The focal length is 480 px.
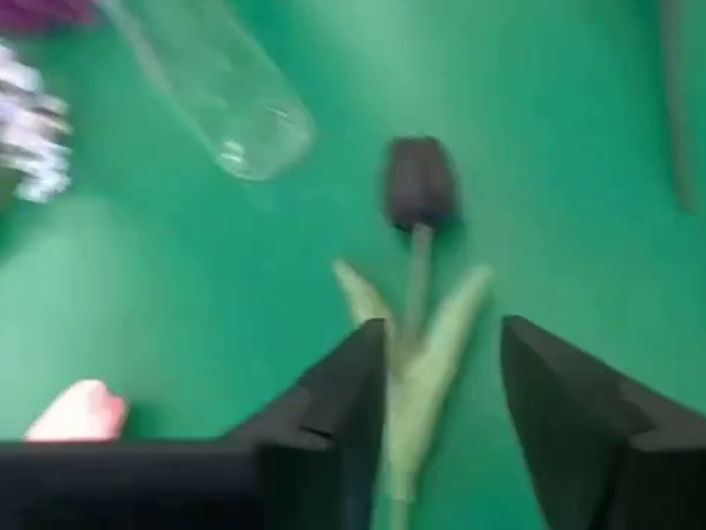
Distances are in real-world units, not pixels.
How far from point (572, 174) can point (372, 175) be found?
0.105 m

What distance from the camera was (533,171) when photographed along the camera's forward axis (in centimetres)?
23.7

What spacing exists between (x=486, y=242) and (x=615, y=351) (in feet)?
0.248

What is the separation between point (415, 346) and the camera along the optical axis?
0.220 meters

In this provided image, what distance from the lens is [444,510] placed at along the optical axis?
0.191 meters

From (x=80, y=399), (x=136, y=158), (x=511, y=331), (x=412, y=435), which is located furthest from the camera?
(x=136, y=158)

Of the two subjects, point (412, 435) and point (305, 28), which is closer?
point (412, 435)

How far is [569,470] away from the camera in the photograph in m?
0.070

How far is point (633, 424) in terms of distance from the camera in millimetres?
58

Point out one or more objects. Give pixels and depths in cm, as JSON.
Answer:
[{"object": "dark tulip", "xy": [419, 180], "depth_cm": 21.3}]

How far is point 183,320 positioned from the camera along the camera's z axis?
0.872ft

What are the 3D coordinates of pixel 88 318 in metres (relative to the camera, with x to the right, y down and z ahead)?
(-0.151, 0.031, 0.286)

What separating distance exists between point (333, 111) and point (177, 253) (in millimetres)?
126

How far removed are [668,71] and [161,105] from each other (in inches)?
12.56

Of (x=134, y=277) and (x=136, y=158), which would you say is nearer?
(x=134, y=277)

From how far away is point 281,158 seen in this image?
289 millimetres

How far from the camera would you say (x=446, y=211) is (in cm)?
21.7

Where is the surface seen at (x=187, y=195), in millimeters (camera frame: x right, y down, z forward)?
(-101, -43, 302)
